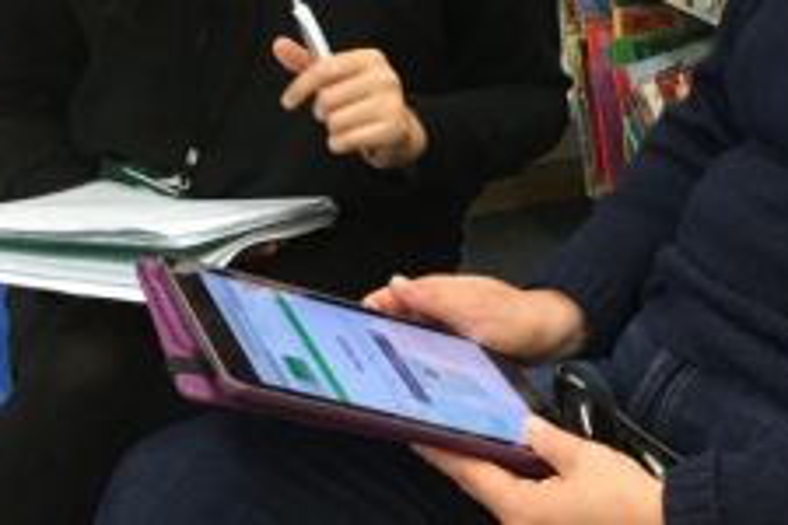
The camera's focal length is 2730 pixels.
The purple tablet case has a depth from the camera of 1.59 m.
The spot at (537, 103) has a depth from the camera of 2.16 m.
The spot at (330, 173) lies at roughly 2.13 m from the camera.
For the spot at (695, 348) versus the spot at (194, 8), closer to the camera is the spot at (695, 348).
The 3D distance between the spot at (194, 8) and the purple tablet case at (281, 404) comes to 0.63 m.
